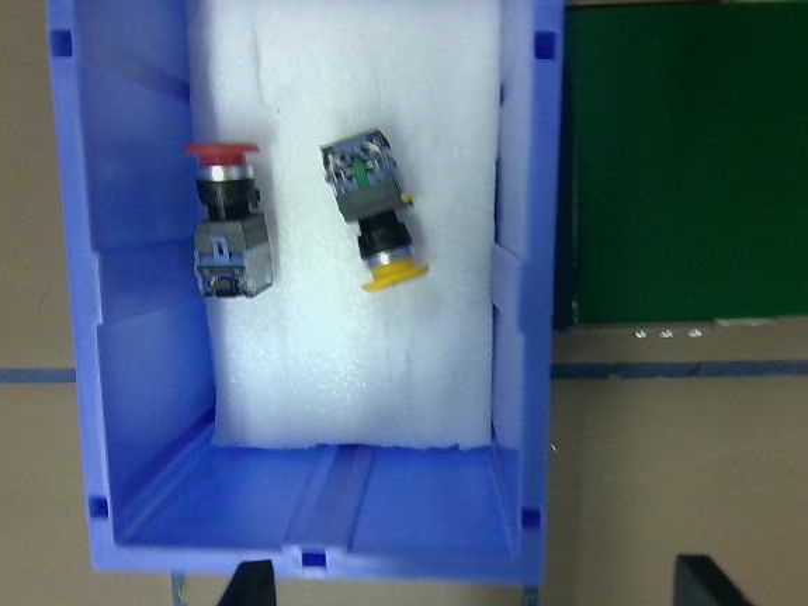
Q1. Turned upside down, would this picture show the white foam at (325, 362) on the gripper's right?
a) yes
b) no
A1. a

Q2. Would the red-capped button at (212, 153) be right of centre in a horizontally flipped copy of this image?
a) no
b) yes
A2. b

